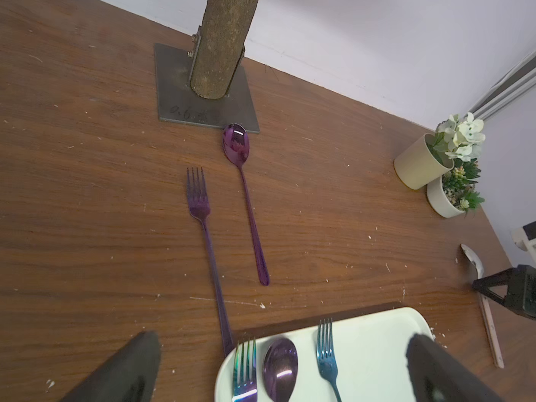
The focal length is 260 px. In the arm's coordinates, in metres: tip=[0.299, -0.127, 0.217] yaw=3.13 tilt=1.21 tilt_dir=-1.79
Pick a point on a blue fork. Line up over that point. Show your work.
Blue fork: at (246, 351)
Spot straight below the gripper: (178, 387)
Error right in the picture ≈ 0.056 m
Error up in the picture ≈ 0.029 m
Picture right, in the arm's axes = (cos(yaw), sin(yaw)) = (cos(3.13), sin(3.13)) = (-1.000, 0.012)
Picture up, in the arm's axes = (-sin(yaw), cos(yaw)) = (-0.012, -1.000)
Move = error right × picture right + error up × picture up = 0.056 × (-1.000, 0.012) + 0.029 × (-0.012, -1.000) = (-0.056, -0.028) m
Target = tip + move = (0.299, -0.127) + (-0.056, -0.028) = (0.243, -0.155) m
Distance to move = √((-0.056)² + (-0.028)²) = 0.063 m
Lined up before moving (within 0.02 m)? 0.063 ≥ 0.02, so no
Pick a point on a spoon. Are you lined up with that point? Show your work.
Spoon: at (281, 356)
Spot straight below the gripper: (178, 387)
Error right in the picture ≈ 0.090 m
Error up in the picture ≈ 0.025 m
Picture right, in the arm's axes = (cos(yaw), sin(yaw)) = (cos(3.13), sin(3.13)) = (-1.000, 0.012)
Picture up, in the arm's axes = (-sin(yaw), cos(yaw)) = (-0.012, -1.000)
Move = error right × picture right + error up × picture up = 0.090 × (-1.000, 0.012) + 0.025 × (-0.012, -1.000) = (-0.090, -0.024) m
Target = tip + move = (0.299, -0.127) + (-0.090, -0.024) = (0.209, -0.151) m
Distance to move = √((-0.090)² + (-0.024)²) = 0.093 m
Lined up (within 0.02 m)? 0.093 ≥ 0.02, so no
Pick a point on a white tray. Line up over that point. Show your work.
White tray: at (372, 337)
Spot straight below the gripper: (178, 387)
Error right in the picture ≈ 0.243 m
Error up in the picture ≈ 0.060 m
Picture right, in the arm's axes = (cos(yaw), sin(yaw)) = (cos(3.13), sin(3.13)) = (-1.000, 0.012)
Picture up, in the arm's axes = (-sin(yaw), cos(yaw)) = (-0.012, -1.000)
Move = error right × picture right + error up × picture up = 0.243 × (-1.000, 0.012) + 0.060 × (-0.012, -1.000) = (-0.244, -0.057) m
Target = tip + move = (0.299, -0.127) + (-0.244, -0.057) = (0.055, -0.184) m
Distance to move = √((-0.244)² + (-0.057)²) = 0.251 m
Lined up before moving (within 0.02 m)? 0.251 ≥ 0.02, so no
